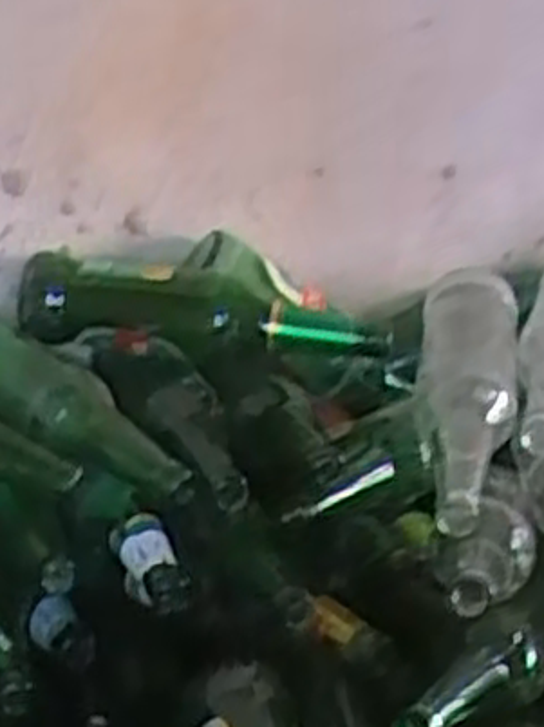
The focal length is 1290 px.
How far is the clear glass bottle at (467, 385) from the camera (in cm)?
90.3
